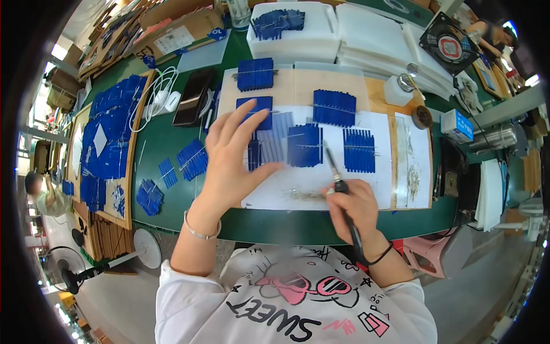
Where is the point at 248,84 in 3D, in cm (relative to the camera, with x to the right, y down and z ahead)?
(-7.4, -18.0, 31.5)

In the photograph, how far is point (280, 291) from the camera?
228 millimetres

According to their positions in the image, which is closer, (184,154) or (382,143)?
(382,143)

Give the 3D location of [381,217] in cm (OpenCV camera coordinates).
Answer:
(19.2, 8.6, 31.3)

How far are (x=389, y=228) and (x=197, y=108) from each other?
0.48 m

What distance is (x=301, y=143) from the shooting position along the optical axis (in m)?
0.32

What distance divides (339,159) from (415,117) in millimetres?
220

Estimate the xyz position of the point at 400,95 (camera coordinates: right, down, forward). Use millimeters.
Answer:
(229, -159, 274)

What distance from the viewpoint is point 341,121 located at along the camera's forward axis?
0.31m

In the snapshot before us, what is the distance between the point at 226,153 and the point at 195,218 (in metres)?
0.11

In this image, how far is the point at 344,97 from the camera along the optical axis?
31.9 cm

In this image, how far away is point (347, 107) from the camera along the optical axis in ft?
1.03

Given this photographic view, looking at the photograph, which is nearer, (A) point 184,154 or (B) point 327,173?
(B) point 327,173

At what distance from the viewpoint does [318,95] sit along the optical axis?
0.32m

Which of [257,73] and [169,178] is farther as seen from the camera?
[169,178]

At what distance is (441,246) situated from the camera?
0.67m

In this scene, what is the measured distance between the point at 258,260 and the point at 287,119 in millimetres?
284

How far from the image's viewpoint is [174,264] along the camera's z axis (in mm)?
241

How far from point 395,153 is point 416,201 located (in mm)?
119

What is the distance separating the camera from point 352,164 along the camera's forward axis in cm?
31.5

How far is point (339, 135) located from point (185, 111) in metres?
0.40
